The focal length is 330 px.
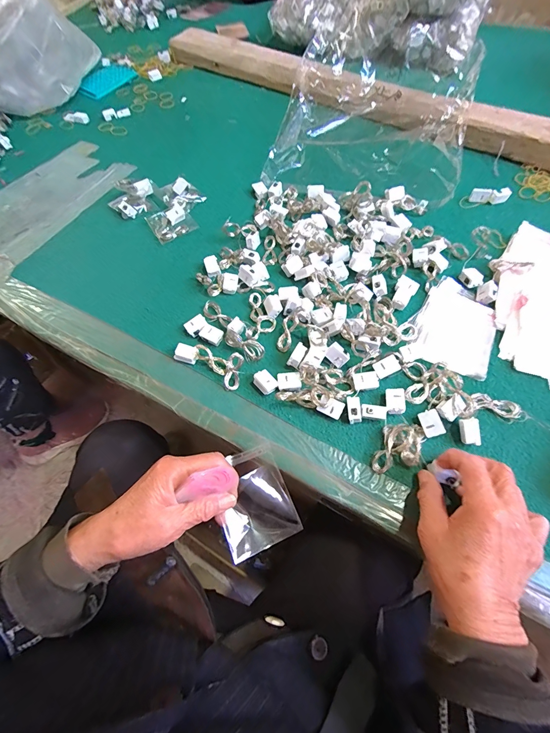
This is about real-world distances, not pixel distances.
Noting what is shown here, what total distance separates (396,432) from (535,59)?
0.99m

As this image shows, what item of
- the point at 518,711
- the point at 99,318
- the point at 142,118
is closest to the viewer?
the point at 518,711

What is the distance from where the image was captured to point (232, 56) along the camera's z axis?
2.366 ft

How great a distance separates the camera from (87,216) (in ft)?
1.84

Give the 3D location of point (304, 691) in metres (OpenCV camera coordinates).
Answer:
(0.024, 0.268, 0.268)

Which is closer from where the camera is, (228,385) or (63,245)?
(228,385)

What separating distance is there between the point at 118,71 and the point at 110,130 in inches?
9.08

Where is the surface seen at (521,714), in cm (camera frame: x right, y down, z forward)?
(15.0, 21.2, 19.8)

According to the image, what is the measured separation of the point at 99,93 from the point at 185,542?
1092 millimetres

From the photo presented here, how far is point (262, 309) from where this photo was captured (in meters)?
0.44

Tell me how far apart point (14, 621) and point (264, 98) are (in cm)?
89.7

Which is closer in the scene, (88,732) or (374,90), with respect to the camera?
(88,732)

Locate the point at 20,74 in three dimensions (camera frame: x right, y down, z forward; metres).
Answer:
(-0.524, -0.600, 0.670)

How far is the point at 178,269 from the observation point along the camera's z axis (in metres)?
0.49

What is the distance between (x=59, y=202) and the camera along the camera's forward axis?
0.58 m

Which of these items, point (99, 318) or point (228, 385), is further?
point (99, 318)

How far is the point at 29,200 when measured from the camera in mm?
582

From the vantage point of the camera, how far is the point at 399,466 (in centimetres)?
34.1

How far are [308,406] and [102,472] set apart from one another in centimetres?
28.1

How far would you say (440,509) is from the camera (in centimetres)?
28.6

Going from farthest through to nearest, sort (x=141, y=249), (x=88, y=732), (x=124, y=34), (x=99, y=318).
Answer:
1. (x=124, y=34)
2. (x=141, y=249)
3. (x=99, y=318)
4. (x=88, y=732)

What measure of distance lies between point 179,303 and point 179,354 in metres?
0.09

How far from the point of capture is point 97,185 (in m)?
0.60
